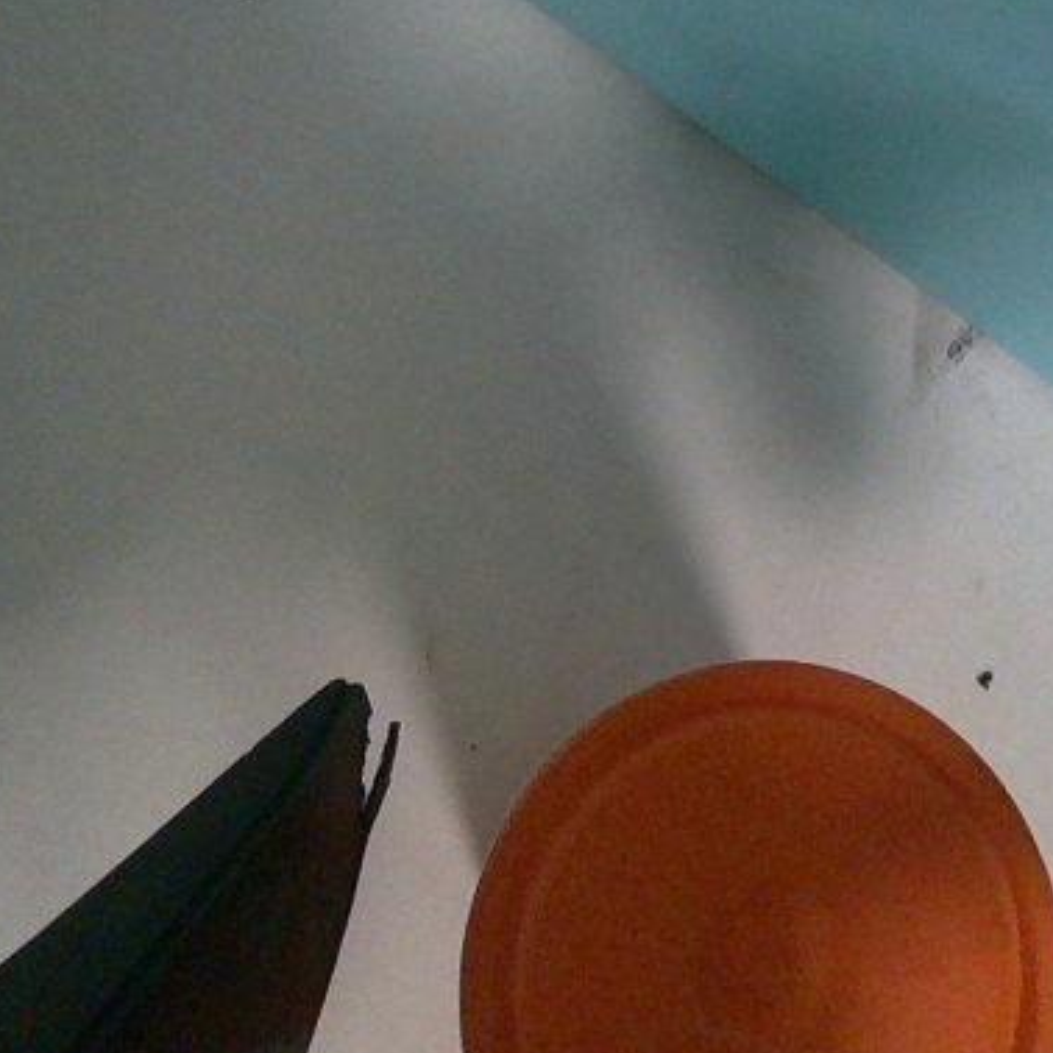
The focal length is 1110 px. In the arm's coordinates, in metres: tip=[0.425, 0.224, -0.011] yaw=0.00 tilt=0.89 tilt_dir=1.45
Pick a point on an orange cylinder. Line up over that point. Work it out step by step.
Orange cylinder: at (764, 903)
Where the gripper would land: (770, 691)
Gap right in the image ~ -0.003 m
Gap up in the image ~ -0.017 m
Image right, in the arm's axes = (cos(yaw), sin(yaw)) = (cos(0.00), sin(0.00)) = (1.000, 0.000)
Image up, in the arm's axes = (-sin(yaw), cos(yaw)) = (0.000, 1.000)
Move = gap right * image right + gap up * image up = -0.003 * (1.000, 0.000) + (-0.017) * (0.000, 1.000) = (-0.003, -0.017) m
Goal = tip + move = (0.425, 0.224) + (-0.003, -0.017) = (0.422, 0.207) m
Length of the move = sqrt((-0.003)**2 + (-0.017)**2) = 0.017 m
Lined up to begin with (within 0.02 m)? 0.017 < 0.02, so yes
